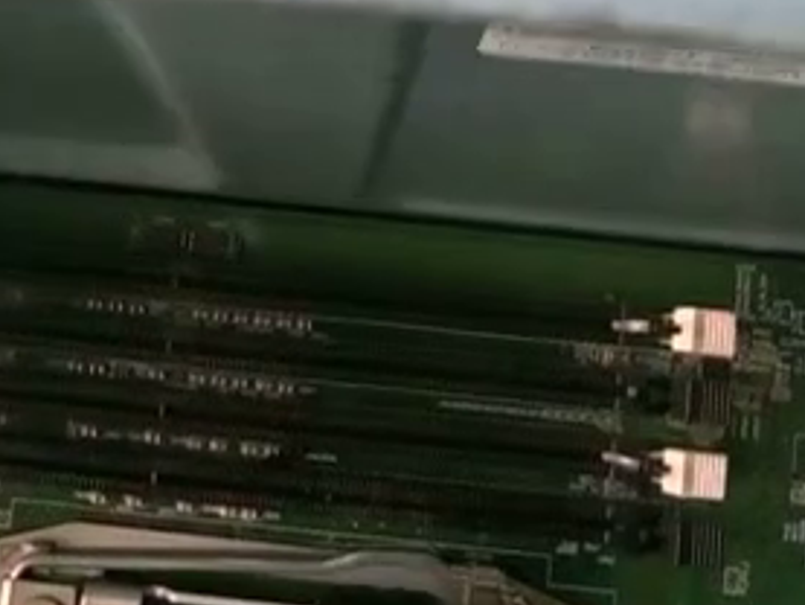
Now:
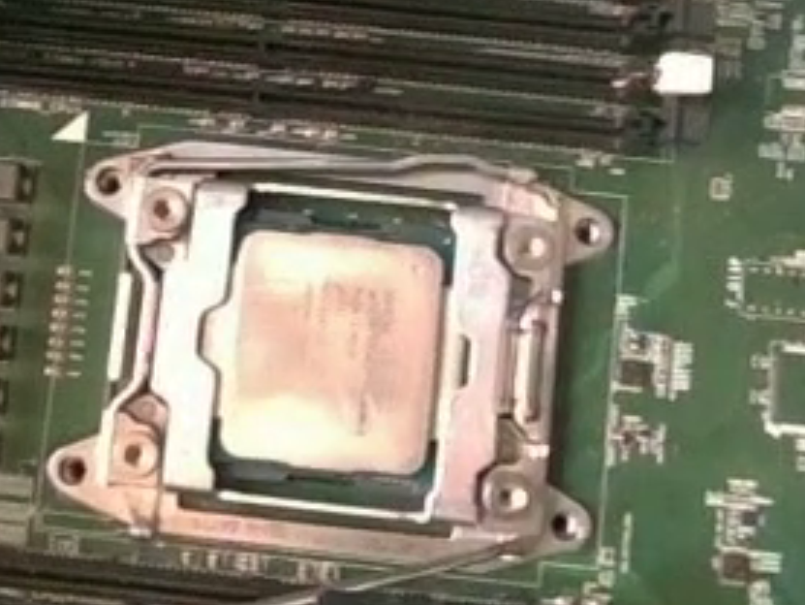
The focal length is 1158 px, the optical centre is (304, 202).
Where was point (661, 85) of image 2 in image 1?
[664, 483]
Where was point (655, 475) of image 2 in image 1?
out of view
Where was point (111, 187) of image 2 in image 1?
out of view
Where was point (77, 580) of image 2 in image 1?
out of view
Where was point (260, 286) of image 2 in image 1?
out of view
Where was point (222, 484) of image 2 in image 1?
out of view
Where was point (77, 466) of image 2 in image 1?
out of view
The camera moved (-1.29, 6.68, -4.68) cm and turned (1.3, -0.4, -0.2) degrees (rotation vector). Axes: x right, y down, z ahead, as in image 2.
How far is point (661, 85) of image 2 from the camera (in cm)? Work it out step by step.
Match in image 1: (664, 483)
Lens distortion: small
Without the rotation = (664, 483) rotated by (-1.3, 0.4, 0.2) degrees = (674, 513)
Parallax in y = 513 - 85 = 428 px
Pixels from centre = 513 - 202 = 311 px
Depth = (focal length * move down - pixels from centre * move ahead) / parallax = (1158 * 6.68 - 311 * (-4.68)) / 428 = (7735.44 - (-1455.48)) / 428 = 9190.92 / 428 = 21.5 cm
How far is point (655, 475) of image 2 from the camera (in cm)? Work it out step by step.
Match in image 1: out of view, so can't triangulate
Depth by eye: about 21.9 cm
